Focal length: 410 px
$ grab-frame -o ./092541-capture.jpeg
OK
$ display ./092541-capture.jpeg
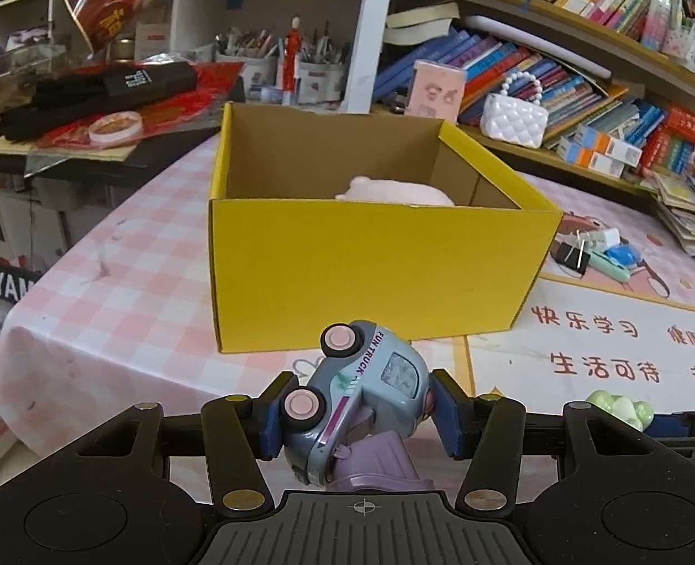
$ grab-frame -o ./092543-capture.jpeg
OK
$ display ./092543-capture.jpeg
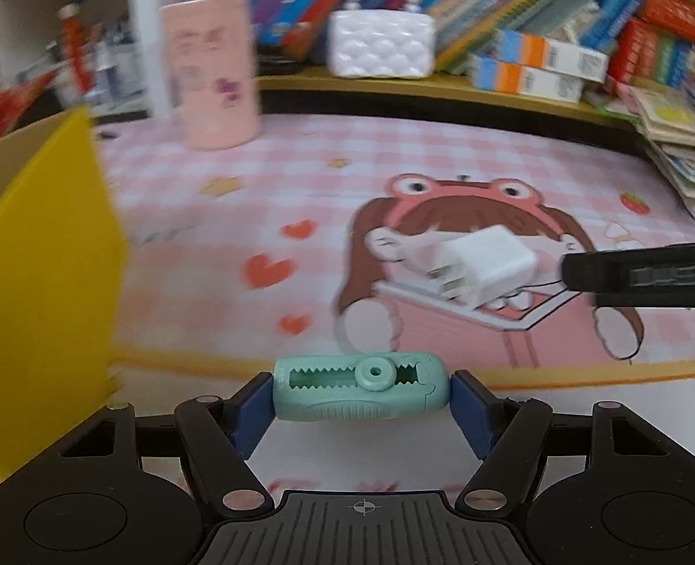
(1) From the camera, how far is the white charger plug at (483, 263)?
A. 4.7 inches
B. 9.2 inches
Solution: B.
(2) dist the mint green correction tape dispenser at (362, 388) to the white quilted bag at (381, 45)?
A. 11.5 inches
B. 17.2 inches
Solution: B.
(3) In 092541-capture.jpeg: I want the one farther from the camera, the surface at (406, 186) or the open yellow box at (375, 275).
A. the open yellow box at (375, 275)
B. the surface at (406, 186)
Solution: B.
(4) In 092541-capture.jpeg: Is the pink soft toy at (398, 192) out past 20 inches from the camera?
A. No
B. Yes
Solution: A.
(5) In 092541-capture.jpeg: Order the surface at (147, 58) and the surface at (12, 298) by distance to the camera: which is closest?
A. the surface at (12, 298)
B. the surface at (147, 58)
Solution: B.
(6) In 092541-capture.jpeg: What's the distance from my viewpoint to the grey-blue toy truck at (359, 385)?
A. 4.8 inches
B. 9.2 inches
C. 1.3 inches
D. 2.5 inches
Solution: A.
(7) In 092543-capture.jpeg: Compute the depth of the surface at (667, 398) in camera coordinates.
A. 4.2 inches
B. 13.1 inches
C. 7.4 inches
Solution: C.
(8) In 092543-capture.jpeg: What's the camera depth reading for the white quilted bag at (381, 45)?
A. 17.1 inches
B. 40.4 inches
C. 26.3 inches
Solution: A.
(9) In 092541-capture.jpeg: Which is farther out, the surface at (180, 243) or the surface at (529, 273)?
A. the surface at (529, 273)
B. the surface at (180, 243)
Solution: B.
